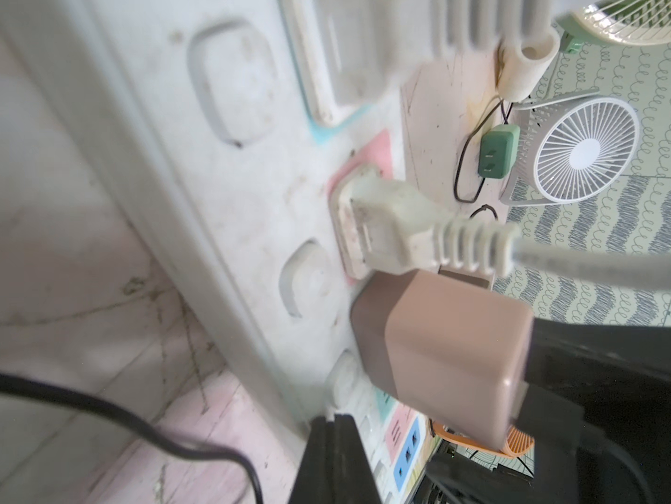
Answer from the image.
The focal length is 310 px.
1. From the camera, how far is point (307, 124) in cm? Use a full sentence.
The depth of point (307, 124) is 6.7cm.
2. Estimate how far point (353, 309) lies from point (149, 267) in the physical scene. (Unit: cm) Use a full sentence.
The direct distance between point (149, 267) and point (353, 309) works out to 5.7cm.
3. Give me the depth of point (353, 309). (Unit: cm) Use a full sentence.
The camera is separated from point (353, 309) by 9.8cm.
4. whats closer to the camera point (84, 60) or point (598, 153)
Use a full sentence.
In the depth comparison of point (84, 60) and point (598, 153), the closer one is point (84, 60).
